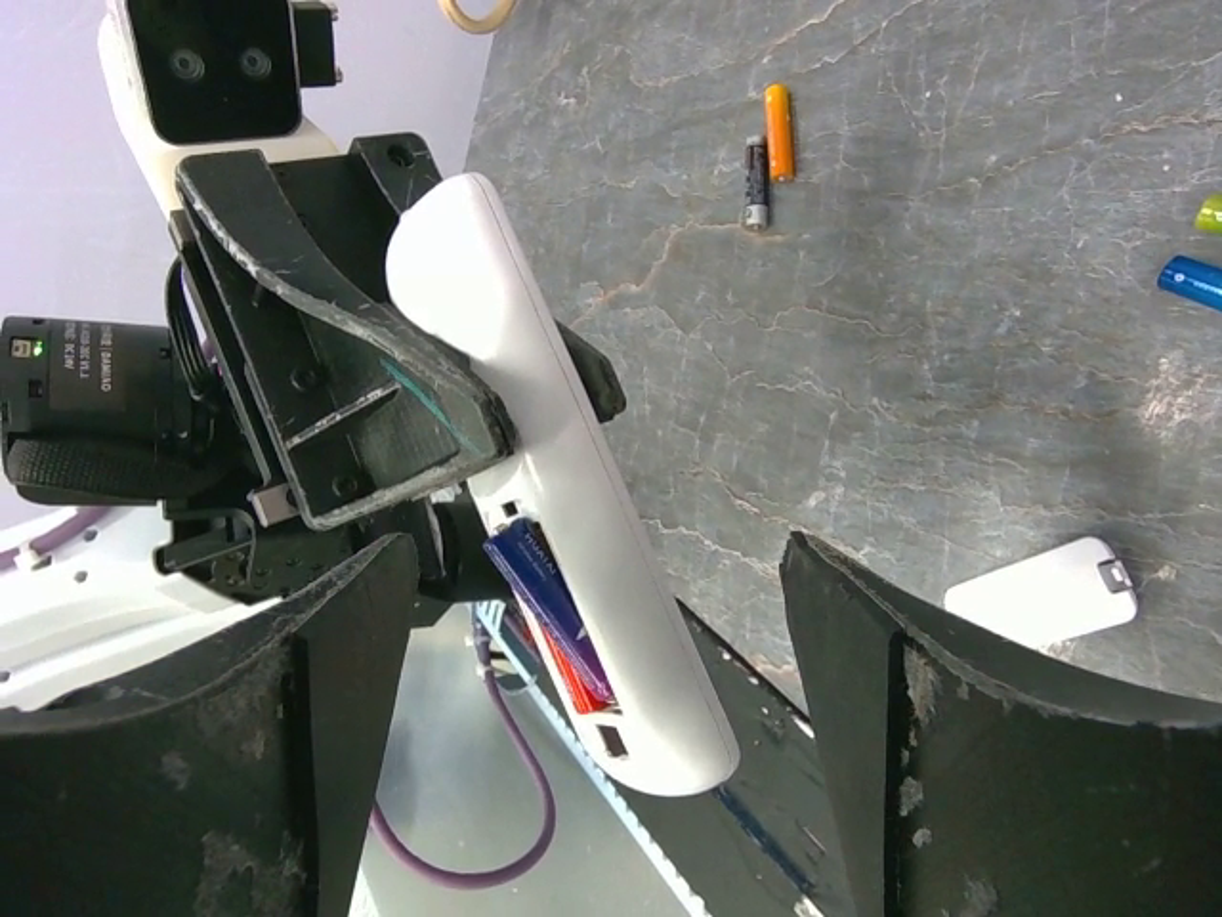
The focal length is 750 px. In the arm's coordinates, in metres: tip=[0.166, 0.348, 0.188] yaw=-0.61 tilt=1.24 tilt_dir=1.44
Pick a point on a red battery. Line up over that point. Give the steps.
Red battery: at (579, 673)
Going straight down, the gripper lands at: (1005, 545)
Offset right in the picture: about -0.015 m
Offset up in the picture: about -0.026 m
Picture right, in the arm's axes = (cos(yaw), sin(yaw)) = (cos(-0.61), sin(-0.61)) = (0.820, -0.573)
Picture up, in the arm's axes = (-sin(yaw), cos(yaw)) = (0.573, 0.820)
Move = offset right * picture right + offset up * picture up = -0.015 * (0.820, -0.573) + (-0.026) * (0.573, 0.820) = (-0.027, -0.013) m
Goal = tip + move = (0.166, 0.348) + (-0.027, -0.013) = (0.139, 0.335) m
Distance to move = sqrt((-0.027)^2 + (-0.013)^2) = 0.030 m
Lined up before the move (within 0.02 m)? 0.030 >= 0.02, so no
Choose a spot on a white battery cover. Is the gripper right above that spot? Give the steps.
White battery cover: at (1041, 593)
Going straight down, the gripper lands at: (1005, 545)
Offset right in the picture: about 0.013 m
Offset up in the picture: about -0.015 m
Picture right, in the arm's axes = (cos(yaw), sin(yaw)) = (cos(-0.61), sin(-0.61)) = (0.820, -0.573)
Picture up, in the arm's axes = (-sin(yaw), cos(yaw)) = (0.573, 0.820)
Move = offset right * picture right + offset up * picture up = 0.013 * (0.820, -0.573) + (-0.015) * (0.573, 0.820) = (0.002, -0.020) m
Goal = tip + move = (0.166, 0.348) + (0.002, -0.020) = (0.168, 0.328) m
Distance to move = sqrt(0.002^2 + (-0.020)^2) = 0.02010 m
Lined up (within 0.02 m)? 0.02010 >= 0.02, so no
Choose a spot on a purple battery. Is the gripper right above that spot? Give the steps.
Purple battery: at (543, 579)
Going straight down, the gripper lands at: (1005, 545)
Offset right in the picture: about -0.015 m
Offset up in the picture: about -0.005 m
Picture right, in the arm's axes = (cos(yaw), sin(yaw)) = (cos(-0.61), sin(-0.61)) = (0.820, -0.573)
Picture up, in the arm's axes = (-sin(yaw), cos(yaw)) = (0.573, 0.820)
Move = offset right * picture right + offset up * picture up = -0.015 * (0.820, -0.573) + (-0.005) * (0.573, 0.820) = (-0.015, 0.004) m
Goal = tip + move = (0.166, 0.348) + (-0.015, 0.004) = (0.151, 0.352) m
Distance to move = sqrt((-0.015)^2 + 0.004^2) = 0.016 m
Lined up (within 0.02 m)? 0.016 < 0.02, so yes
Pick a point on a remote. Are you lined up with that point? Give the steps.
Remote: at (573, 478)
Going straight down, the gripper lands at: (1005, 545)
Offset right in the picture: about -0.003 m
Offset up in the picture: about 0.015 m
Picture right, in the arm's axes = (cos(yaw), sin(yaw)) = (cos(-0.61), sin(-0.61)) = (0.820, -0.573)
Picture up, in the arm's axes = (-sin(yaw), cos(yaw)) = (0.573, 0.820)
Move = offset right * picture right + offset up * picture up = -0.003 * (0.820, -0.573) + 0.015 * (0.573, 0.820) = (0.006, 0.014) m
Goal = tip + move = (0.166, 0.348) + (0.006, 0.014) = (0.172, 0.362) m
Distance to move = sqrt(0.006^2 + 0.014^2) = 0.015 m
Lined up (within 0.02 m)? 0.015 < 0.02, so yes
